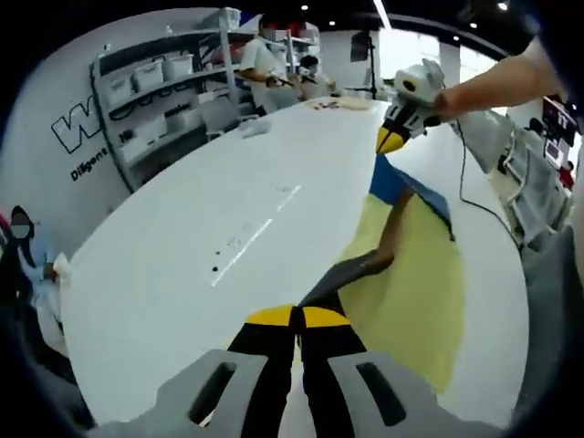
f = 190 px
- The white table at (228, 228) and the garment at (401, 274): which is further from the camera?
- The white table
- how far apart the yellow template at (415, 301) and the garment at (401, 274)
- About 4.6 cm
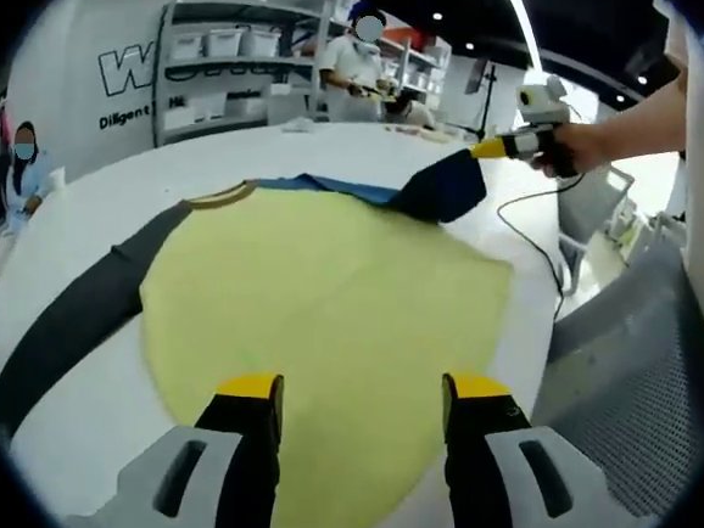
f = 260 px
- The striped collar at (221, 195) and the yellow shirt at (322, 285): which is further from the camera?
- The striped collar
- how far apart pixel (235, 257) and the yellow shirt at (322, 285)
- About 9.8 cm
